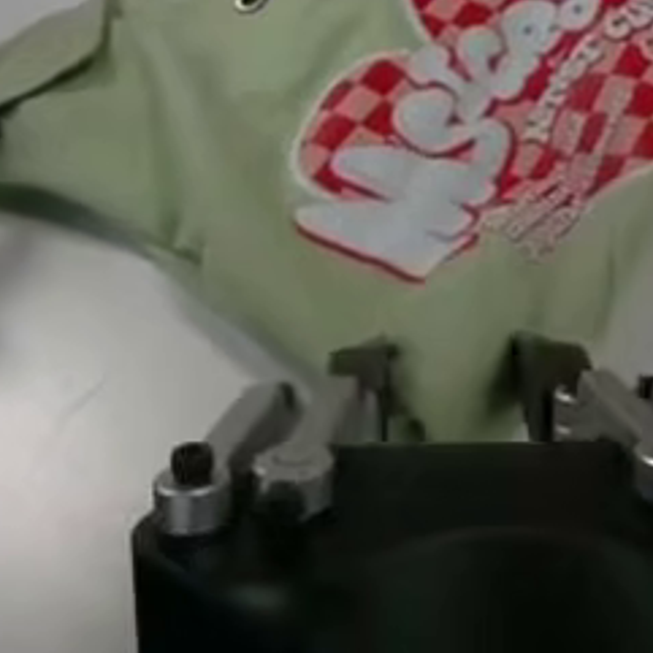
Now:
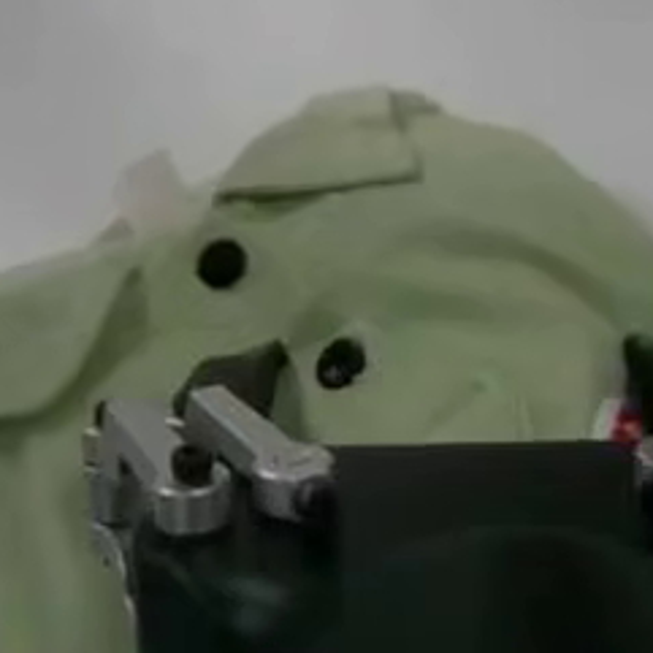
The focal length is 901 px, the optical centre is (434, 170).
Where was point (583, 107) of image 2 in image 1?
out of view
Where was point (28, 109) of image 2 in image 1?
out of view
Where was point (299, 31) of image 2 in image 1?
out of view
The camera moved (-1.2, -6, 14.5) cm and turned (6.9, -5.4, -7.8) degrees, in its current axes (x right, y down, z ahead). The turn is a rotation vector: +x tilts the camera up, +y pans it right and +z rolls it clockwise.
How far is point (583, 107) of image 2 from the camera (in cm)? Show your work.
In image 1: out of view, so can't triangulate
Depth ≈ 37.0 cm
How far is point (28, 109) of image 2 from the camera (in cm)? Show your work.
In image 1: out of view, so can't triangulate
Depth ≈ 43.0 cm
